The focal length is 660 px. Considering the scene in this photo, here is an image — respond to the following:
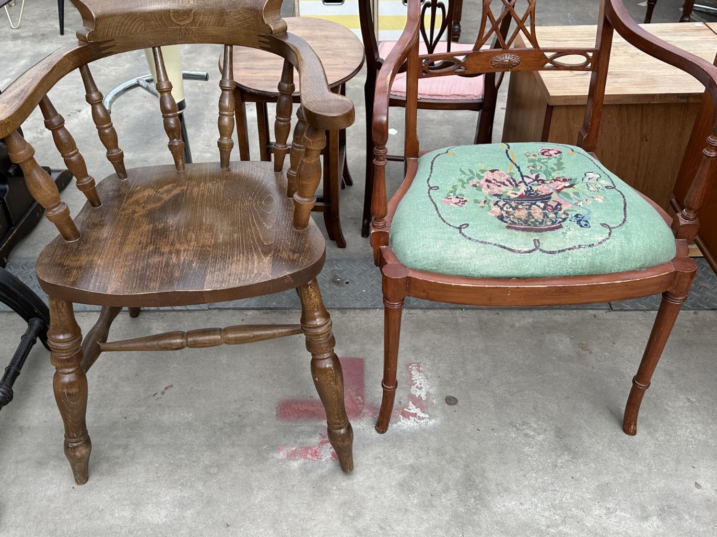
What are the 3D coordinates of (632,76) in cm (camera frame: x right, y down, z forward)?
(81, -57, 200)

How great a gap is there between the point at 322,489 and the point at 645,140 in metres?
1.40

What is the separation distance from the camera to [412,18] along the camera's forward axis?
1.48m

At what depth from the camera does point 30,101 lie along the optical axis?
3.93 ft

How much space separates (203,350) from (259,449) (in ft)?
1.32

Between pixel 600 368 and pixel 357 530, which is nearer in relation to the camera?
pixel 357 530

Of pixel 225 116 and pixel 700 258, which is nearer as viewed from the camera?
pixel 225 116

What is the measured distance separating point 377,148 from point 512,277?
38cm

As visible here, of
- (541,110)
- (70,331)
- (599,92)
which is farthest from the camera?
(541,110)

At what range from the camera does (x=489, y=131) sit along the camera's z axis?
213cm

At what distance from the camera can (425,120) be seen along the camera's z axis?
9.96 ft

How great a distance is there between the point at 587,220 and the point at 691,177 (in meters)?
0.55

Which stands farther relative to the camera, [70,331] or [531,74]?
[531,74]

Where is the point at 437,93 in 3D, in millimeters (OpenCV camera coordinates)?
(244, -545, 2065)

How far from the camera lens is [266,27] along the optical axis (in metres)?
1.42

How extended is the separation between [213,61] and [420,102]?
80.6 inches

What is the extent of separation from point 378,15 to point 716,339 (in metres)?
2.39

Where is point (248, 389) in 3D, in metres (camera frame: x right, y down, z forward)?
(-0.30, 0.33, 1.79)

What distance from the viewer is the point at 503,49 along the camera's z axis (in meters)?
1.66

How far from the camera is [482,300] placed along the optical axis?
137 cm

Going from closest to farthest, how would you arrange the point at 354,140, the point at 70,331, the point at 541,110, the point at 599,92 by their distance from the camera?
the point at 70,331, the point at 599,92, the point at 541,110, the point at 354,140

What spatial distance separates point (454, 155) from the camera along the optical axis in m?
1.62

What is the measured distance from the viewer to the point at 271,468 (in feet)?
5.19
